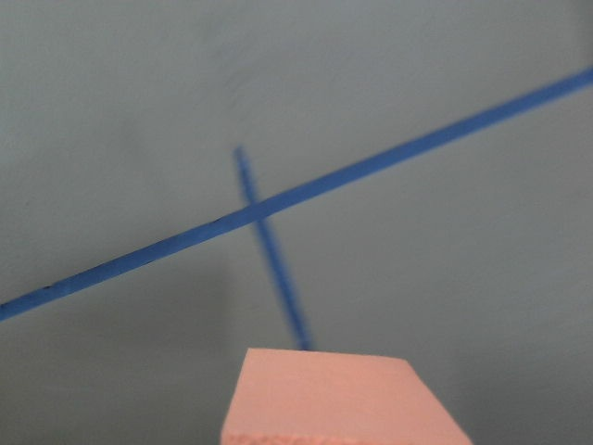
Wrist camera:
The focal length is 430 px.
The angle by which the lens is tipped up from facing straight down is 2 degrees.
